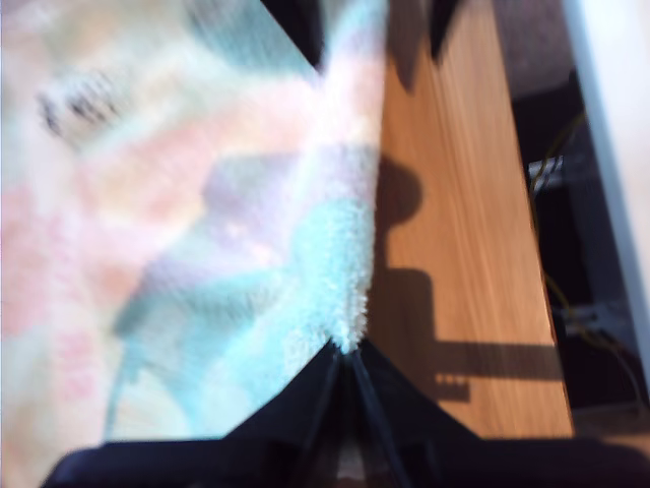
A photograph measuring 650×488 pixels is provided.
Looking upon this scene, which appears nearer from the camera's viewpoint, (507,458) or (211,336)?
(507,458)

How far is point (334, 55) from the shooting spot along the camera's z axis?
0.181m

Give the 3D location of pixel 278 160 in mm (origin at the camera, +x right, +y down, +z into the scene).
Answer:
(-23, -39, 199)

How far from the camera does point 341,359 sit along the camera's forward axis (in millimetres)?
116

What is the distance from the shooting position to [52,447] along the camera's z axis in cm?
22.9

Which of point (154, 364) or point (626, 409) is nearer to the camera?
point (154, 364)

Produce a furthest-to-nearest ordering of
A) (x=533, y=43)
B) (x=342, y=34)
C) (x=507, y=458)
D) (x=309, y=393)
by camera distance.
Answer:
(x=533, y=43) → (x=342, y=34) → (x=309, y=393) → (x=507, y=458)

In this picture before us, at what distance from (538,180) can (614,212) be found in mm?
611

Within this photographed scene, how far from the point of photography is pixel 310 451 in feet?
0.265

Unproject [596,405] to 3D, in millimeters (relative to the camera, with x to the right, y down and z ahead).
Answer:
(414, 243, 723)

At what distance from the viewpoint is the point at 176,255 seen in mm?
212

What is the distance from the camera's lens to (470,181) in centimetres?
18.9

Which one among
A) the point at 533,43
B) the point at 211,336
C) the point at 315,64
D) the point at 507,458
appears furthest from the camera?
the point at 533,43

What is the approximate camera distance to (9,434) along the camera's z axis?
0.235 meters

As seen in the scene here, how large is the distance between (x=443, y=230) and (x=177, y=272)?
0.121 m

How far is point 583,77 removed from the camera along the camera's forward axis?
0.191m

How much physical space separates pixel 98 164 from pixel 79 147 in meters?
0.013

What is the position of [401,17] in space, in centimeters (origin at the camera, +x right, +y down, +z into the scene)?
(3.0, -9.9, 19.7)

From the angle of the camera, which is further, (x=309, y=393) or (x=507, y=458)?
(x=309, y=393)

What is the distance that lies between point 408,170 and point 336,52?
0.181 feet

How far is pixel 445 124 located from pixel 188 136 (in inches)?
4.51

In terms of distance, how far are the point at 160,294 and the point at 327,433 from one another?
0.465ft

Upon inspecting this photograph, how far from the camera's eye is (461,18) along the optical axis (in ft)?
0.629
